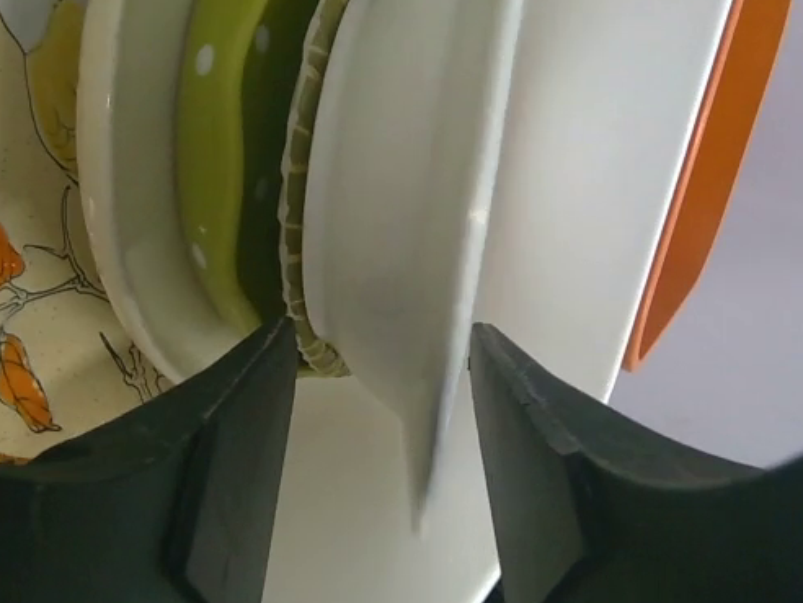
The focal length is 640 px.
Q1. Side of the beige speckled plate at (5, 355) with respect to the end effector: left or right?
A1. Left.

